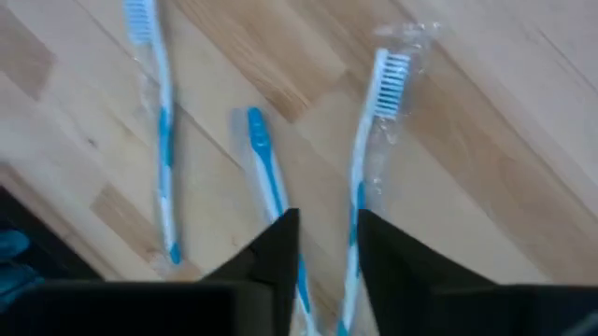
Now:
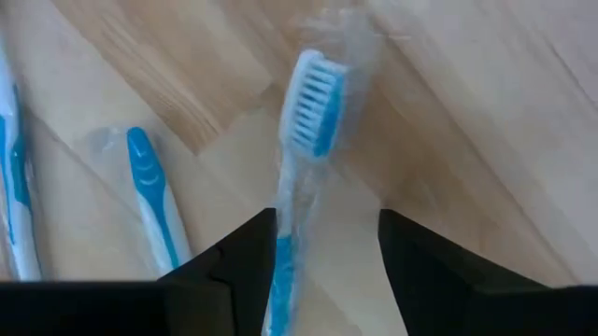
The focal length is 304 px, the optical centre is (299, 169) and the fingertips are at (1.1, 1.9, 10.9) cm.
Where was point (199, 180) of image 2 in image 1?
[294, 142]
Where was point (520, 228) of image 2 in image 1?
[531, 162]
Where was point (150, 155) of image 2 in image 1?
[263, 125]
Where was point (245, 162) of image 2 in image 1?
[327, 127]
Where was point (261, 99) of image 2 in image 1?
[339, 82]
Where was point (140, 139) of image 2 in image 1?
[256, 115]
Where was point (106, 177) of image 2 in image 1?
[226, 145]
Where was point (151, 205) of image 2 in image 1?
[263, 160]
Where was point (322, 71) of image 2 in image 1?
[397, 60]
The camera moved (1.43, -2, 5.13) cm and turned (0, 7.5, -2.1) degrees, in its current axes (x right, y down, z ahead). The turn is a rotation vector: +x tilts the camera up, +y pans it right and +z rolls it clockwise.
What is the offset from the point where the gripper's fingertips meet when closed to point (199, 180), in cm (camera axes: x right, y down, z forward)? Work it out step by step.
Same point in image 1: (294, 142)
Lens distortion: small
With the camera's turn undone = (294, 142) rotated by (0, -7.5, 2.1) degrees = (255, 141)
Parallax in x = 255 - 199 = 56 px
Pixels from centre = 255 - 299 = -44 px
Depth = (focal length * move right - pixels from centre * move ahead) / parallax = (304 * 1.43 - (-44) * 5.13) / 56 = (434.72 - (-225.72)) / 56 = 660.44 / 56 = 11.8 cm
Right of the camera = (x - centre x) * depth / focal length = (199 - 299) * 11.8 / 304 = -3.9 cm
Down from the camera = (y - centre y) * depth / focal length = (180 - 169) * 11.8 / 304 = 0.4 cm
From the fingertips = (right, down, depth) - fingertips = (-3.9, 0.4, 11.8) - (1.1, 1.9, 10.9) = (-5.0, -1.5, 0.9) cm
If I closed now, would that point be between the fingertips? maybe
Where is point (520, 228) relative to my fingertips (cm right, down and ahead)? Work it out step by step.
Same point in image 1: (531, 162)
Lens distortion: small
With the camera's turn undone = (531, 162) rotated by (0, -7.5, 2.1) degrees = (474, 170)
Parallax in y = 170 - 228 = -58 px
Pixels from centre = 170 - 169 = 1 px
Depth = (focal length * move down - pixels from centre * move ahead) / parallax = (304 * (-2) - 1 * 5.13) / (-58) = (-608 - 5.13) / (-58) = -613.13 / (-58) = 10.6 cm
Right of the camera = (x - centre x) * depth / focal length = (520 - 299) * 10.6 / 304 = 7.7 cm
Down from the camera = (y - centre y) * depth / focal length = (228 - 169) * 10.6 / 304 = 2.1 cm
From the fingertips = (right, down, depth) - fingertips = (7.7, 2.1, 10.6) - (1.1, 1.9, 10.9) = (6.6, 0.2, -0.3) cm
If I closed now, would that point be between the fingertips? no
